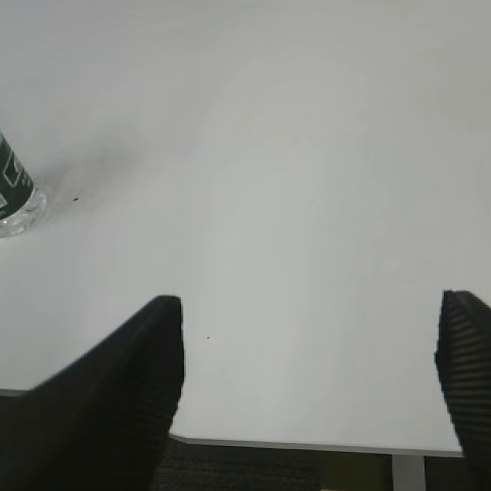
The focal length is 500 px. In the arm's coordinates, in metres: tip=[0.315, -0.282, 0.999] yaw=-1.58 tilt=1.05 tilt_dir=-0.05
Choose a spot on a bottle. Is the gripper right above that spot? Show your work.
Bottle: at (17, 204)
Spot straight below the gripper: below the picture
Offset right in the picture: about -0.209 m
Offset up in the picture: about 0.198 m
Picture right, in the arm's axes = (cos(yaw), sin(yaw)) = (cos(-1.58), sin(-1.58)) = (-0.009, -1.000)
Picture up, in the arm's axes = (-sin(yaw), cos(yaw)) = (1.000, -0.009)
Move = offset right * picture right + offset up * picture up = -0.209 * (-0.009, -1.000) + 0.198 * (1.000, -0.009) = (0.200, 0.207) m
Goal = tip + move = (0.315, -0.282) + (0.200, 0.207) = (0.515, -0.075) m
Length of the move = sqrt(0.200^2 + 0.207^2) = 0.288 m
Lined up (within 0.02 m)? 0.288 >= 0.02, so no
